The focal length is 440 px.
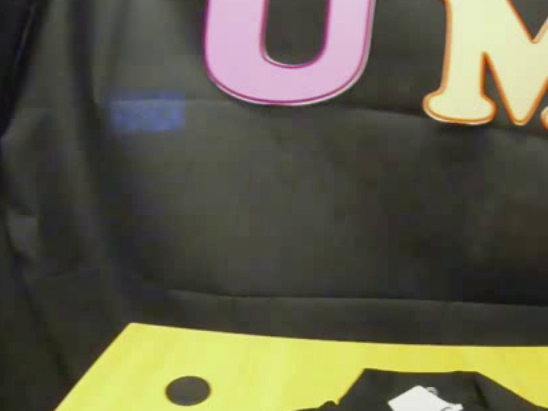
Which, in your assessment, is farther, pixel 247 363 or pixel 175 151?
pixel 175 151

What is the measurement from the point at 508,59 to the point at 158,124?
56.6 centimetres

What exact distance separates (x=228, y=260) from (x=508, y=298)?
0.503 m

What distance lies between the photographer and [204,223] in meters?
0.714

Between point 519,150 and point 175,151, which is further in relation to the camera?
point 175,151

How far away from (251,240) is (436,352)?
36.5cm

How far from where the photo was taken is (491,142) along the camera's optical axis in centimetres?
58.3

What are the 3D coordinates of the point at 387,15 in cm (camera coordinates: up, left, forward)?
(33.3, -15.1, 56.5)

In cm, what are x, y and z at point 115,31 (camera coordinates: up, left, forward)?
(36.5, 29.9, 67.4)

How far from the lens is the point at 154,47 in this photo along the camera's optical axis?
660 mm

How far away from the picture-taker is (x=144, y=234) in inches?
29.43

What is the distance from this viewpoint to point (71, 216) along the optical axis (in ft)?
2.509

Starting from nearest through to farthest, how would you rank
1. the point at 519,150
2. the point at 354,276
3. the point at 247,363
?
the point at 247,363 → the point at 519,150 → the point at 354,276

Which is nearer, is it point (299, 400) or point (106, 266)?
point (299, 400)

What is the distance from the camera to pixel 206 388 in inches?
16.07

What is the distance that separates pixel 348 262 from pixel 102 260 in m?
0.478

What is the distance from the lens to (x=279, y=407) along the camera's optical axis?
1.228 ft

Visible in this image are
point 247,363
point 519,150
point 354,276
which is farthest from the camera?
point 354,276

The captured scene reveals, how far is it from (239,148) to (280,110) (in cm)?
9.5

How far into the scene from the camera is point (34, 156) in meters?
0.721

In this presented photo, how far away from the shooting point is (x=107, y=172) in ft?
2.401

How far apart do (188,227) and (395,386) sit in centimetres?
46.6

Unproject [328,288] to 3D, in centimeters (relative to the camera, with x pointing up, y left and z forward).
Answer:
(-15.9, -9.1, 69.2)
